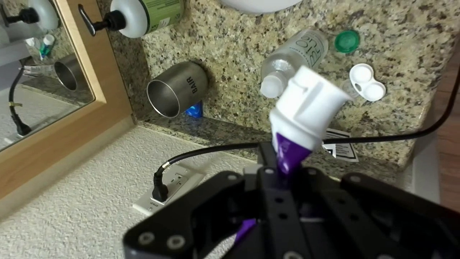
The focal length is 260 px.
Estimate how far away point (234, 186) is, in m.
0.113
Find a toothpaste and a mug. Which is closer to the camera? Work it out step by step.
Toothpaste: pixel (305, 117), depth ≈ 12.3 cm
Mug: pixel (193, 81), depth ≈ 49.9 cm
Depths: 12.3 < 49.9
Answer: toothpaste
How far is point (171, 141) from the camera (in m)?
0.584
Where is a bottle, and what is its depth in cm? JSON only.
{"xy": [294, 54], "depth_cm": 31.9}
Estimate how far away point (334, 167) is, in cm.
45.9
